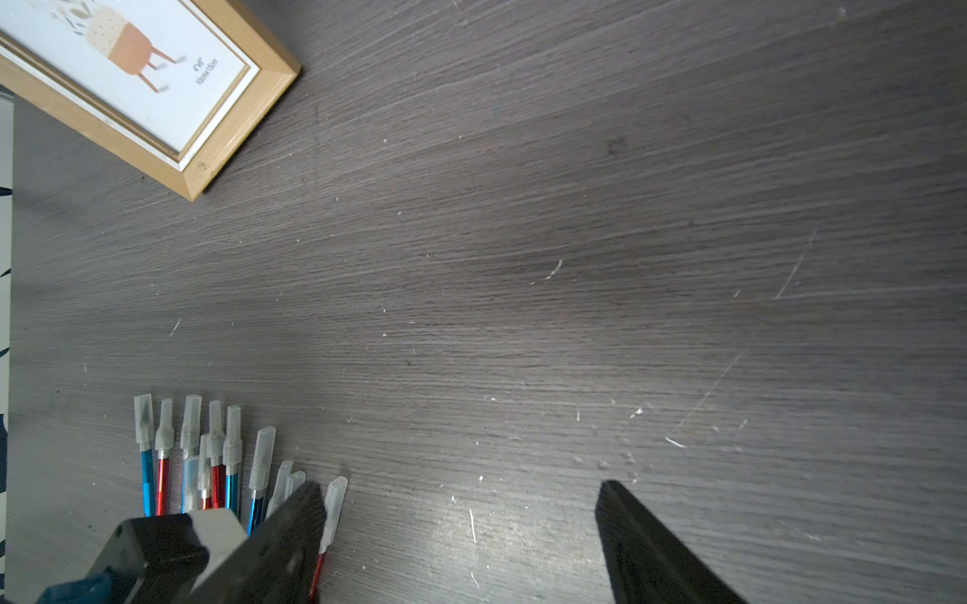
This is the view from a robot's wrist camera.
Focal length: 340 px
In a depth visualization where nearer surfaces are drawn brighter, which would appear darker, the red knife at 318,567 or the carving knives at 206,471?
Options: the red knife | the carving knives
the carving knives
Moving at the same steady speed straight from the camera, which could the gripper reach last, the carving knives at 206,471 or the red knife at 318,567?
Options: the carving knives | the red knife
the carving knives
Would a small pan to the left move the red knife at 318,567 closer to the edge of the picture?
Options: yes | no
no
